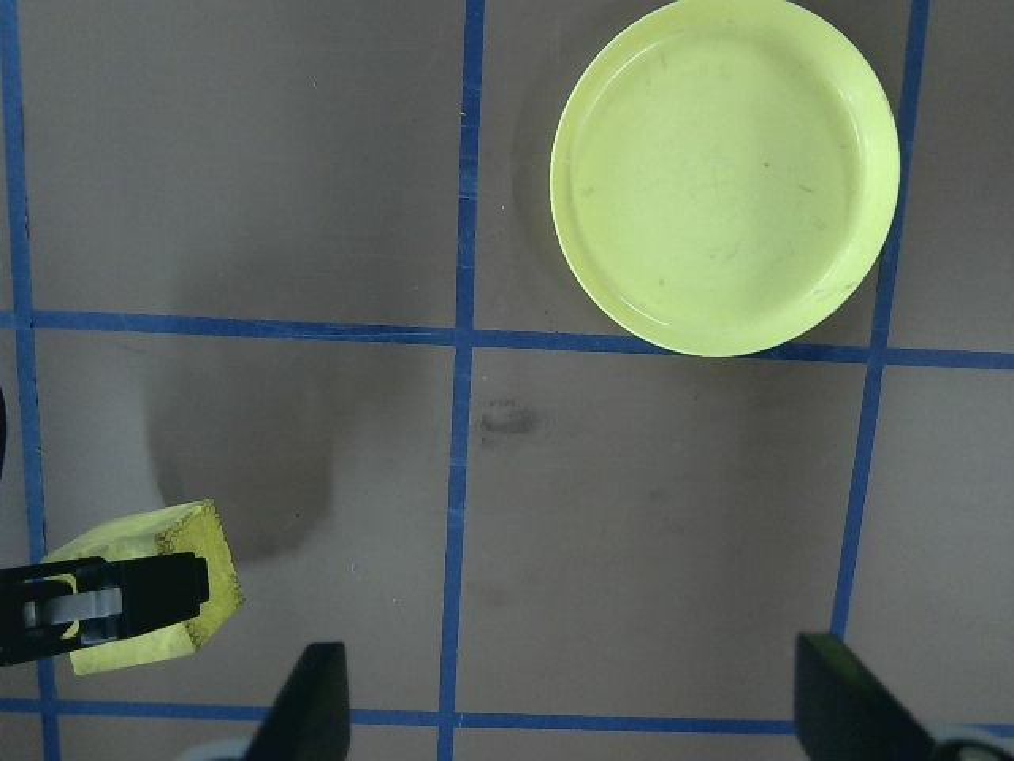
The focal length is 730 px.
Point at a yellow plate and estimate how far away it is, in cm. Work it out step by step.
Position in the image: (723, 175)
Endpoints: (552, 177), (897, 177)
Apparent size = 897 - 552 = 345 px
Physical size: about 18.4 cm
Depth = focal length * physical size / apparent size = 730 * 18.4 / 345 = 38.9 cm
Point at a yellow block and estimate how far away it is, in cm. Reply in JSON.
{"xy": [187, 527], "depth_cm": 34.8}
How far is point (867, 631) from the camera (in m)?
0.452
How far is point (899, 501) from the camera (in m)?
0.438
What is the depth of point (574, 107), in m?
0.382
